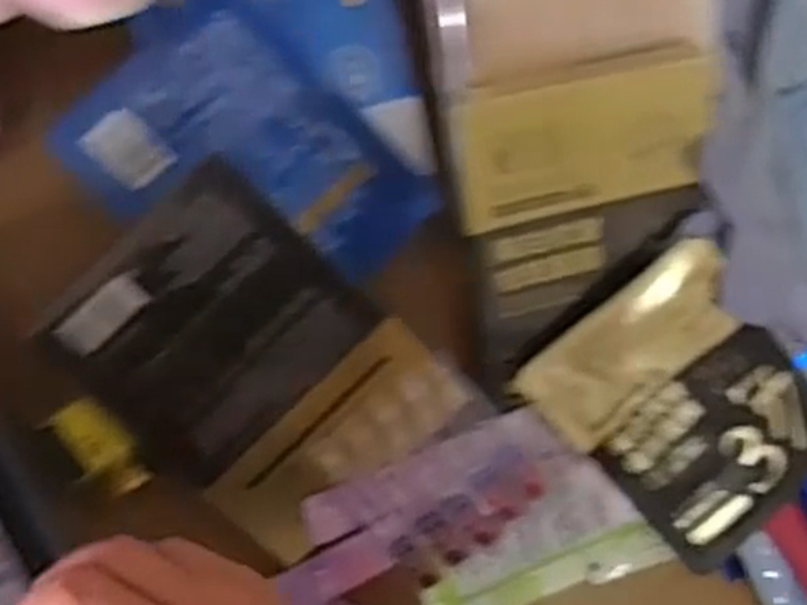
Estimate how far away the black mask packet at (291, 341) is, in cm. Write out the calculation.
Edge pixels: (140, 216), (407, 457)
True span ≈ 17.5 cm
Span in pixels = √((407 − 140)² + (457 − 216)²) = 360 px
Focal length ≈ 1070 px
Distance from the camera = focal length × true span ÷ span in pixels = 1070 × 17.5 ÷ 360 = 52.0 cm
